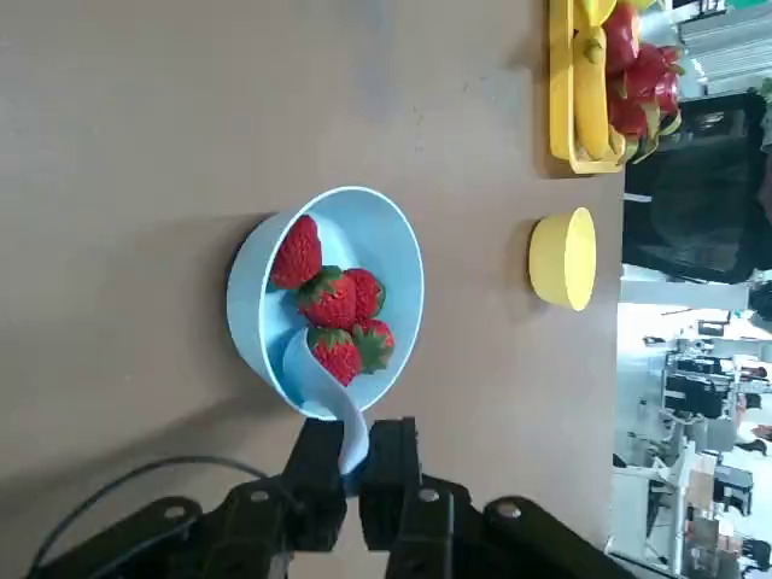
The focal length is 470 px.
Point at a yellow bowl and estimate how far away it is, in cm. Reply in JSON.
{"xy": [563, 258], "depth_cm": 48.7}
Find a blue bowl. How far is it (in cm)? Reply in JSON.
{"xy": [389, 256], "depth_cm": 28.3}
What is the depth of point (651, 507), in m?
2.409
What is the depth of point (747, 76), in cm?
532.0
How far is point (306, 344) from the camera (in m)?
0.243
